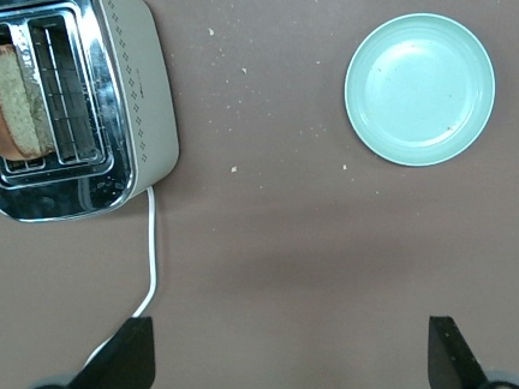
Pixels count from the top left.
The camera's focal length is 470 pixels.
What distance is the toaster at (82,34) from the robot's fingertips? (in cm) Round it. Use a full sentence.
The separation between the fingertips and the toaster measures 38 cm.

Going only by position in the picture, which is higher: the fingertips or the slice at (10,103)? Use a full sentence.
The slice at (10,103) is higher in the picture.

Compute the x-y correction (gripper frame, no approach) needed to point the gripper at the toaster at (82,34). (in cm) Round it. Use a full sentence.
Aligning the claw with the toaster at (82,34) in the gripper frame takes 21 cm left and 15 cm up.

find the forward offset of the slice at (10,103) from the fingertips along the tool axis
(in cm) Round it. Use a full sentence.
Projected onto the approach axis, the distance from the fingertips to the slice at (10,103) comes to 25 cm.

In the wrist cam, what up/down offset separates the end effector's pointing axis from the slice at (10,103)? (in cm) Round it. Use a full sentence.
In the wrist view, the vertical jog that puts the tool tip in line with the slice at (10,103) is 8 cm up.

